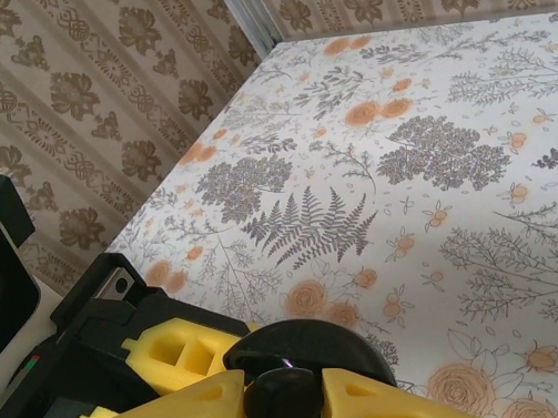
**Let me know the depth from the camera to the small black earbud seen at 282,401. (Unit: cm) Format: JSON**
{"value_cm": 8}

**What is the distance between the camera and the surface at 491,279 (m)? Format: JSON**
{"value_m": 0.31}

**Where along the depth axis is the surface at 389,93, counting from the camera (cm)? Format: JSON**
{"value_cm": 50}

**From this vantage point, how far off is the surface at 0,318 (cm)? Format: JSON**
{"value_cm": 11}

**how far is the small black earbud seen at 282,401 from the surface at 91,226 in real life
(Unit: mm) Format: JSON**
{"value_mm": 660}

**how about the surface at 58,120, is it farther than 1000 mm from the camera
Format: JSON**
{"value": false}

